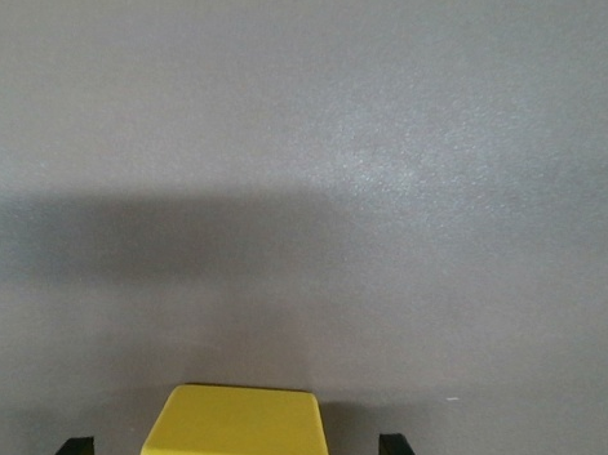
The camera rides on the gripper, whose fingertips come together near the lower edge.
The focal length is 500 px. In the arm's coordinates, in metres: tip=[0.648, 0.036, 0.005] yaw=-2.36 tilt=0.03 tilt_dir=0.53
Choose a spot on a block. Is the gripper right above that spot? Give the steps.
Block: pixel (235, 437)
Going straight down, the gripper lands at: (237, 446)
Offset right in the picture ~ 0.001 m
Offset up in the picture ~ 0.011 m
Picture right, in the arm's axes = (cos(yaw), sin(yaw)) = (cos(-2.36), sin(-2.36)) = (-0.710, -0.704)
Picture up, in the arm's axes = (-sin(yaw), cos(yaw)) = (0.704, -0.710)
Move = offset right * picture right + offset up * picture up = 0.001 * (-0.710, -0.704) + 0.011 * (0.704, -0.710) = (0.007, -0.009) m
Target = tip + move = (0.648, 0.036) + (0.007, -0.009) = (0.655, 0.027) m
Length of the move = sqrt(0.007**2 + (-0.009)**2) = 0.011 m
Lined up (within 0.02 m)? 0.011 < 0.02, so yes
